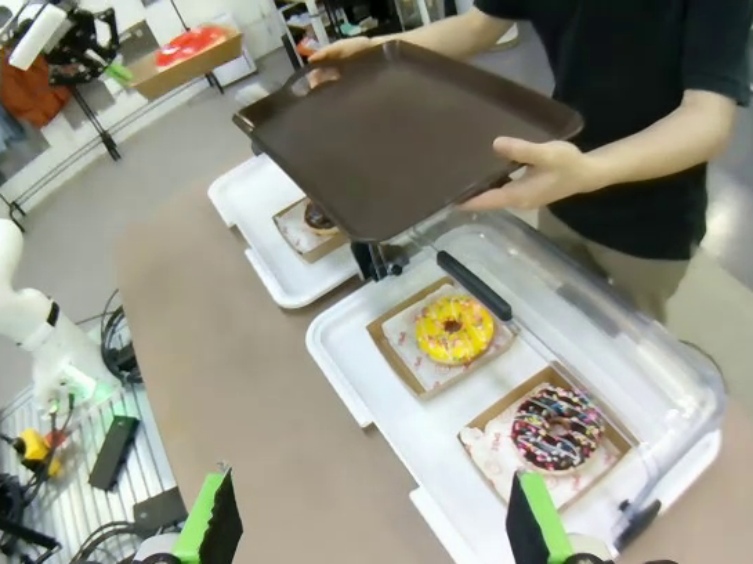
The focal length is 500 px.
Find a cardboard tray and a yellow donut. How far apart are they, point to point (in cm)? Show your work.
Cardboard tray: pixel (554, 373), depth ≈ 50.9 cm
Yellow donut: pixel (455, 328), depth ≈ 58.4 cm
Difference across the image ≈ 10.9 cm
Depth difference = 58.4 − 50.9 = 7.5 cm
Distance = √(difference across the image² + depth difference²) = √(10.9² + 7.5²) = 13.2 cm
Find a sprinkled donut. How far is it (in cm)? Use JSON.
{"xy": [557, 425], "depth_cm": 46.5}
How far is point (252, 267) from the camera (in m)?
0.81
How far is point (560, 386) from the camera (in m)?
0.49
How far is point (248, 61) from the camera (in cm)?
364.4
